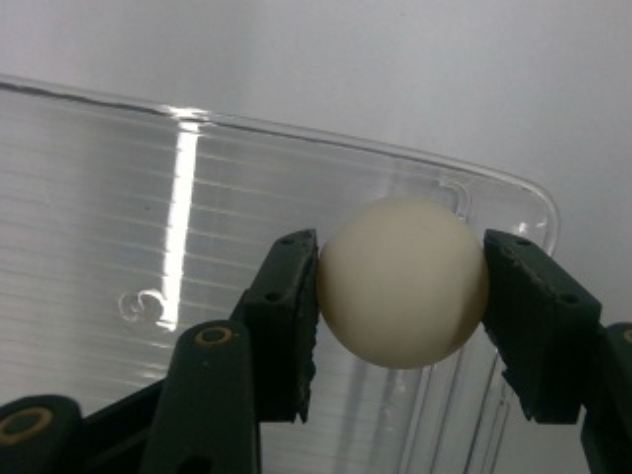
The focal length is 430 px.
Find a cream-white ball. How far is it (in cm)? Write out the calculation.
Position in the image: (403, 283)
Edge pixels: (318, 283), (488, 283)
Apparent span = 488 − 318 = 170 px
Real span ≈ 3.4 cm
Distance from the camera = focal length × real span ÷ apparent span = 430 × 3.4 ÷ 170 = 8.6 cm
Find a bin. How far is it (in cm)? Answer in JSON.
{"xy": [93, 198], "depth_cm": 17.8}
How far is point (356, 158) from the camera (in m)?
0.18
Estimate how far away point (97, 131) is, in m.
0.17
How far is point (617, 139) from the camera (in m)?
0.18
